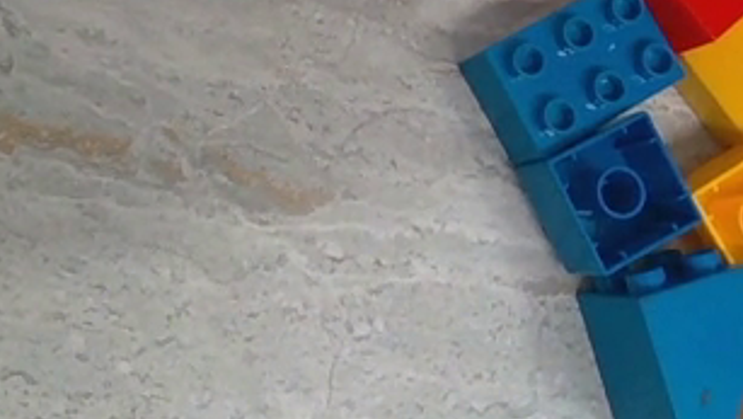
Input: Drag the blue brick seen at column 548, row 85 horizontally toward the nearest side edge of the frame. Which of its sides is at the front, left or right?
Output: right
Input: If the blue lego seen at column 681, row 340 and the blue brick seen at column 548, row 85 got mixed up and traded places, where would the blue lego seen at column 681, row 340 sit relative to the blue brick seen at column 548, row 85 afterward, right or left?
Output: left
